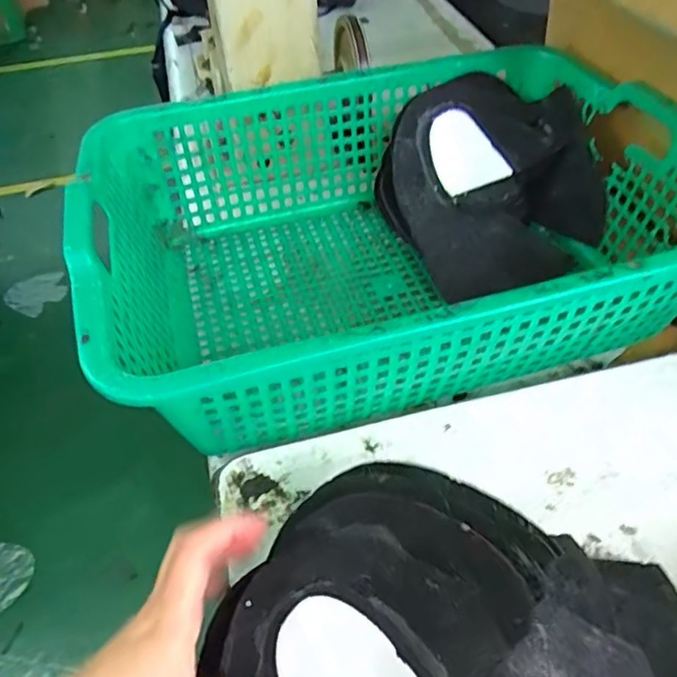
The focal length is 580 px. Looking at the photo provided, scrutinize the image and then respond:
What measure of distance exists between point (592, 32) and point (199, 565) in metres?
0.709

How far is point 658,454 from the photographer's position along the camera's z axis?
16.13 inches

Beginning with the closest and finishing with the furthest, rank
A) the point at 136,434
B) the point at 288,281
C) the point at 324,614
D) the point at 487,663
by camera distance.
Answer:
the point at 487,663 → the point at 324,614 → the point at 288,281 → the point at 136,434

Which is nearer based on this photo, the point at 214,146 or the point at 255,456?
the point at 255,456

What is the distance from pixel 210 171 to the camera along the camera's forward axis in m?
0.595

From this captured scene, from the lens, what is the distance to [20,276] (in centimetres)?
184.8

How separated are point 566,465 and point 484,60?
17.11 inches

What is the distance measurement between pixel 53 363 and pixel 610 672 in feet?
5.160

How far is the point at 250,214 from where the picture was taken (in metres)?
0.637

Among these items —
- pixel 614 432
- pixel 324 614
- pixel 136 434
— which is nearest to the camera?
pixel 324 614

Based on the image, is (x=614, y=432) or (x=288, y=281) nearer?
(x=614, y=432)

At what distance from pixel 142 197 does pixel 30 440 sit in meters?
1.140

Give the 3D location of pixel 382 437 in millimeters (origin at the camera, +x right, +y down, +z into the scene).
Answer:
(33, 73, 429)

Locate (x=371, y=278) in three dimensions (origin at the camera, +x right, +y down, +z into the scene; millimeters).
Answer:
(33, -60, 577)

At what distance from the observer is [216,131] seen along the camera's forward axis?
572 millimetres

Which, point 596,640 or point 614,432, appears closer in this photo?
point 596,640

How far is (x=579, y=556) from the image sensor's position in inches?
13.79

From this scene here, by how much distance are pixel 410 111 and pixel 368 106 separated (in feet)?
0.146

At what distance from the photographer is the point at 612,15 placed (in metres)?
0.657

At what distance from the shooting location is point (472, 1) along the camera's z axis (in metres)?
1.209

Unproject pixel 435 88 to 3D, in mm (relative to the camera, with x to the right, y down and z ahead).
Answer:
(102, -262, 606)

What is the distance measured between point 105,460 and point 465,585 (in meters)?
1.414

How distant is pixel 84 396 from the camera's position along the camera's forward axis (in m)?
1.541
